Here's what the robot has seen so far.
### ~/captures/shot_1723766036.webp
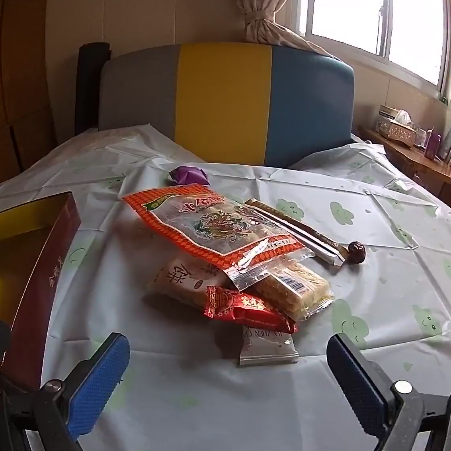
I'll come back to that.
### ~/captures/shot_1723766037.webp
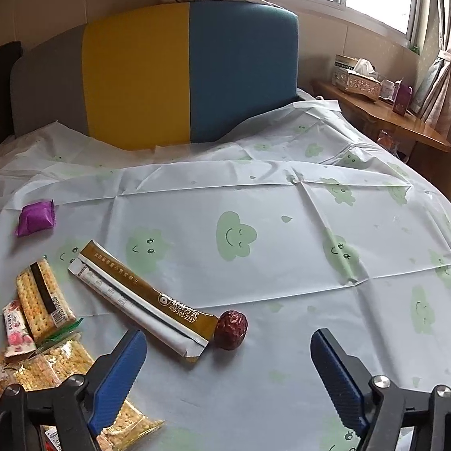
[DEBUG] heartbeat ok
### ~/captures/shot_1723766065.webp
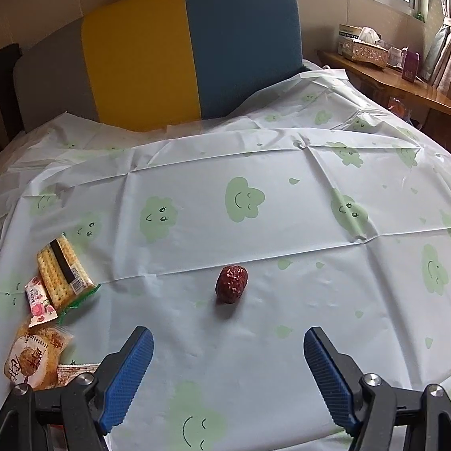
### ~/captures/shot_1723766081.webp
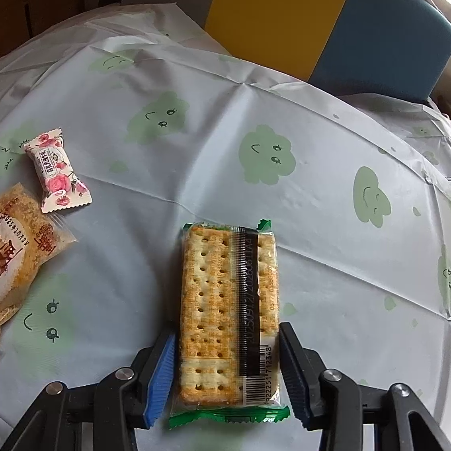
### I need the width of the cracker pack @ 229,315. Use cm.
4.4 cm

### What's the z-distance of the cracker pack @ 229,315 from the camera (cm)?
10.8 cm

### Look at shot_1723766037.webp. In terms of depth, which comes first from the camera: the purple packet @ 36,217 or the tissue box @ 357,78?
the purple packet

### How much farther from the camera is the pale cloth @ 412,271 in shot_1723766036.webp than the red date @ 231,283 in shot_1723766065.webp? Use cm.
9.5 cm

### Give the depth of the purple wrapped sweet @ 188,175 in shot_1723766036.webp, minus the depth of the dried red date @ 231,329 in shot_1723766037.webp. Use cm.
19.8 cm

